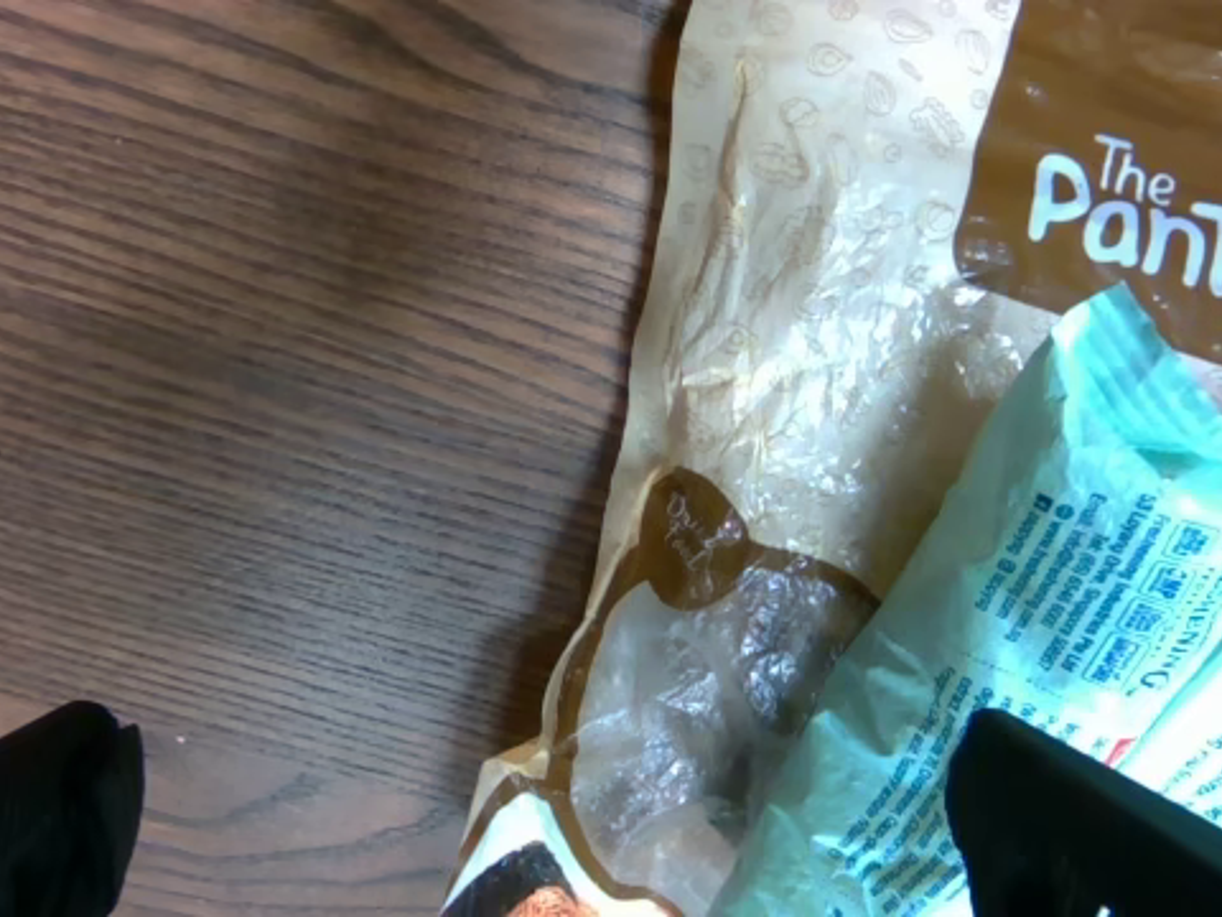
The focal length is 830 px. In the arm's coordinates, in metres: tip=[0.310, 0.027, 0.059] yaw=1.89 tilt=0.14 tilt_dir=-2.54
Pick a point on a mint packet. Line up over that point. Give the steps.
Mint packet: at (1126, 531)
Going straight down, the gripper lands at: (532, 524)
Gap right in the picture ≈ 0.065 m
Gap up in the picture ≈ 0.027 m
Picture right, in the arm's axes = (cos(yaw), sin(yaw)) = (cos(1.89), sin(1.89)) = (-0.314, 0.949)
Picture up, in the arm's axes = (-sin(yaw), cos(yaw)) = (-0.949, -0.314)
Move = gap right · picture right + gap up · picture up = 0.065 · (-0.314, 0.949) + 0.027 · (-0.949, -0.314) = (-0.046, 0.053) m
New position = tip + move = (0.310, 0.027) + (-0.046, 0.053) = (0.264, 0.080) m
Length of the move = √((-0.046)² + 0.053²) = 0.070 m
Lined up already (within 0.02 m)? 0.070 ≥ 0.02, so no
